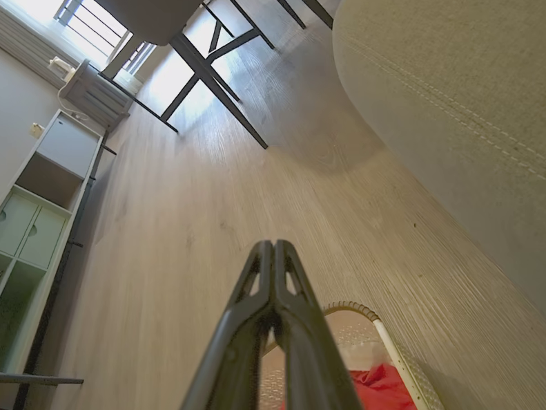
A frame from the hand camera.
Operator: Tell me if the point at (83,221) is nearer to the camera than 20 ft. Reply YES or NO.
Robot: YES
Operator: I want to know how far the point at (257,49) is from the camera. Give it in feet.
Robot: roughly 5.3 ft
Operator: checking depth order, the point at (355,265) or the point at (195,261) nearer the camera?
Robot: the point at (355,265)
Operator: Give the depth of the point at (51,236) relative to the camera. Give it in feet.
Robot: roughly 5.9 ft
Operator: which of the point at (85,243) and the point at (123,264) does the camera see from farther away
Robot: the point at (85,243)
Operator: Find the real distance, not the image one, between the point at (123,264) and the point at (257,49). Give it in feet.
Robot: roughly 3.9 ft
